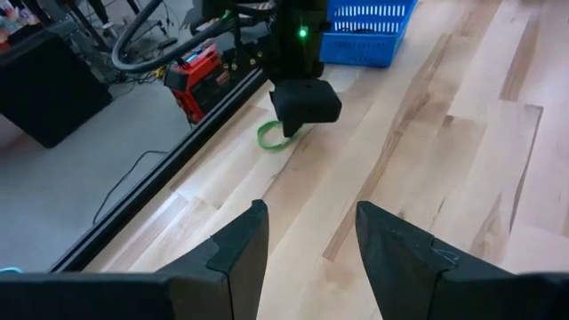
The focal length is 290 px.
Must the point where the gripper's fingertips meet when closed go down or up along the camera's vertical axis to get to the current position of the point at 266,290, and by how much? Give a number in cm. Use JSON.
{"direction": "down", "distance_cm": 9.7}

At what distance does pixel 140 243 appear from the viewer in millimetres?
329

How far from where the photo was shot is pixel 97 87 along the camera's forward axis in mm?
2223

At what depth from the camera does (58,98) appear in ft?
6.71

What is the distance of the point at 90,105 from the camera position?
222.4cm

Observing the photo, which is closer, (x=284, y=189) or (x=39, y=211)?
(x=284, y=189)

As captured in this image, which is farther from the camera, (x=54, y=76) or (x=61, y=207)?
(x=54, y=76)

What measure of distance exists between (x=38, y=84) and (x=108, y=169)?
80.5 cm

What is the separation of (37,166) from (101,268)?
2291 millimetres

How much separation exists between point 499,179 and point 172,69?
1.58m

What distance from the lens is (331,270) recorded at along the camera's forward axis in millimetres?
260

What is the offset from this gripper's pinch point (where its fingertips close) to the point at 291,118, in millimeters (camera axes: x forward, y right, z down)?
(159, -6, -60)

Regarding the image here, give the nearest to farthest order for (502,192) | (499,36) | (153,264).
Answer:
(502,192)
(153,264)
(499,36)

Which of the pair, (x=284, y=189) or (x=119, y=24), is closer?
(x=284, y=189)

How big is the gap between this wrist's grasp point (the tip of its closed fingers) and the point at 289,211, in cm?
20.3

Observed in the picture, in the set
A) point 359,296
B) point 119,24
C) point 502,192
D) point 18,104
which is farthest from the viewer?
point 119,24

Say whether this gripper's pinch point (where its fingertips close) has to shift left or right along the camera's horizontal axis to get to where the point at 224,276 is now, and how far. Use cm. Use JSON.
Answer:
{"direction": "left", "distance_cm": 2.3}

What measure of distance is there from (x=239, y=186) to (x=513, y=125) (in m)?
0.31

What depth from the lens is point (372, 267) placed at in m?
0.09

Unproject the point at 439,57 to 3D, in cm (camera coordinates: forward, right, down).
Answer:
(40.8, 21.8, -15.1)

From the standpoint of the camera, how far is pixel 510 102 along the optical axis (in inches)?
12.94

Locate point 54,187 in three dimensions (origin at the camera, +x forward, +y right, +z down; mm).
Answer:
(1820, -1485, 156)

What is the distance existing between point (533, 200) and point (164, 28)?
342.0 centimetres

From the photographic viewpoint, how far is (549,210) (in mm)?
247

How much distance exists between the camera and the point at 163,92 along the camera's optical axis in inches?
87.47

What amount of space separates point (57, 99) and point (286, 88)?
2.45 m

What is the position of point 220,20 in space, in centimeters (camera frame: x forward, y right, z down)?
(25.9, -6.1, -12.9)
